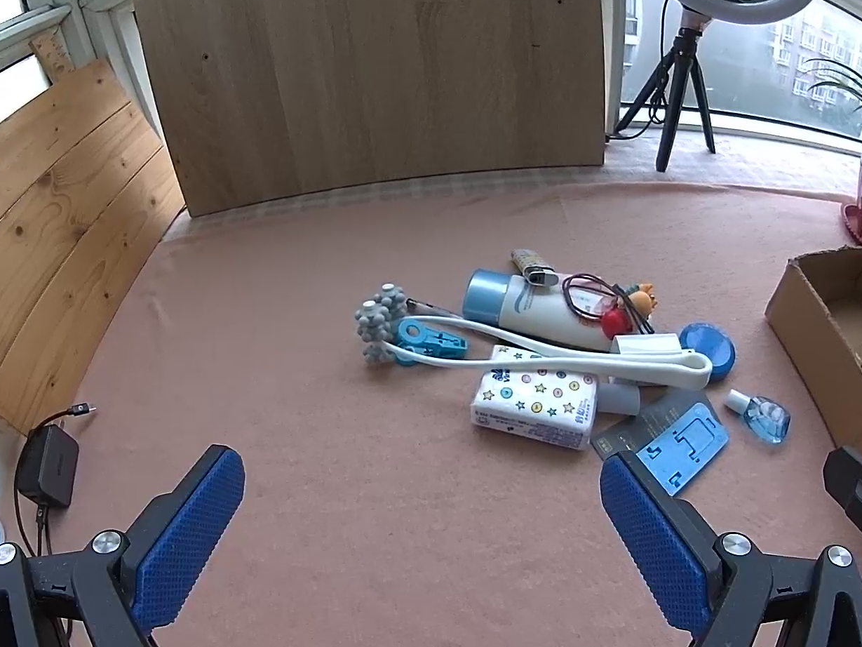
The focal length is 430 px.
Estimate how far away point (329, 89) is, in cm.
43.2
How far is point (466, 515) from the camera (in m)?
0.24
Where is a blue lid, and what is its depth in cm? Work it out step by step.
Position in the image: (485, 295)
Opposite edges: (478, 321), (491, 270)
Size in the image = sqrt((491 - 478)^2 + (321 - 270)^2) = 53 px
True size: about 4.0 cm
Distance = focal length * true size / size in the image = 430 * 4.0 / 53 = 32.5 cm
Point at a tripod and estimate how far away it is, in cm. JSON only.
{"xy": [684, 54], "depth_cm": 38.5}
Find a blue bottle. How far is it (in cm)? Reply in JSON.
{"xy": [765, 418], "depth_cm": 22.3}
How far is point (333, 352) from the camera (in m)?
0.34
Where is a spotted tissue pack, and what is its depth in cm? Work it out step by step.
Position in the image: (547, 405)
Opposite edges: (526, 437), (544, 367)
Size in the image = sqrt((544 - 526)^2 + (437 - 367)^2) = 72 px
True size: about 4.4 cm
Distance = focal length * true size / size in the image = 430 * 4.4 / 72 = 26.3 cm
